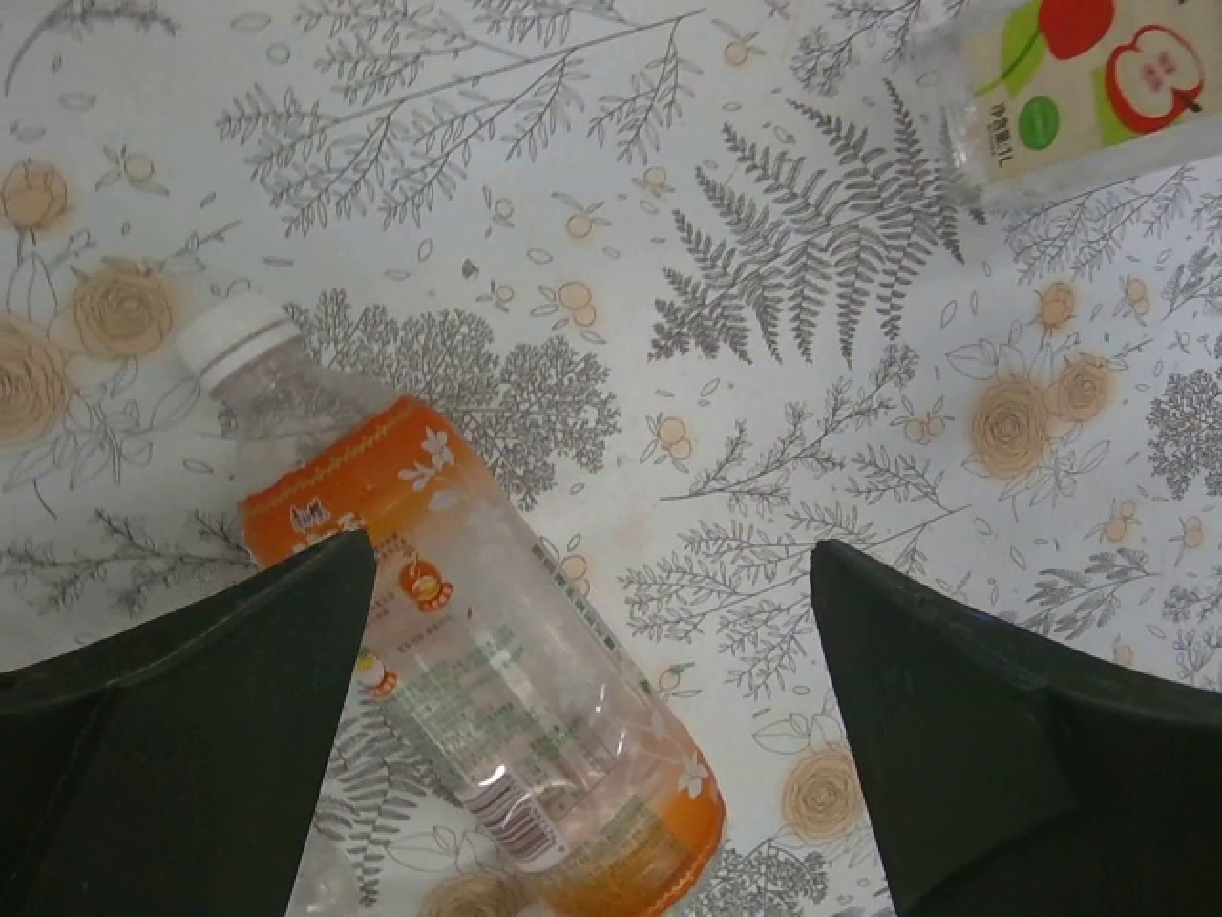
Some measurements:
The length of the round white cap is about 2.7 cm.
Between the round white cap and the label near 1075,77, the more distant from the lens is the label.
